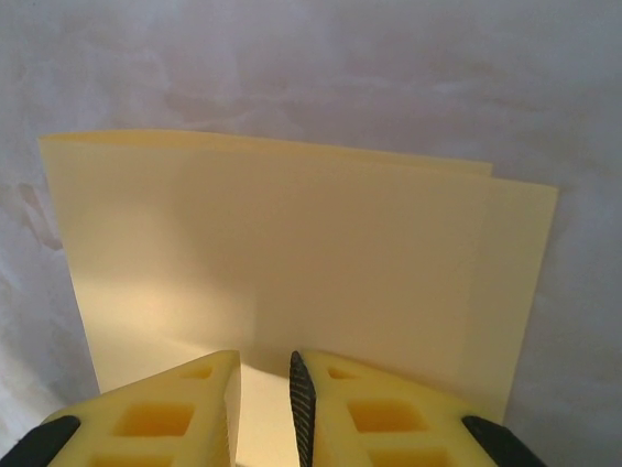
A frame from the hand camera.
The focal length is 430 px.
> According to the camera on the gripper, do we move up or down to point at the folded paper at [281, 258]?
up
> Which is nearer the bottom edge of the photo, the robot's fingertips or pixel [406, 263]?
the robot's fingertips
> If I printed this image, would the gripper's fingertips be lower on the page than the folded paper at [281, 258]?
yes
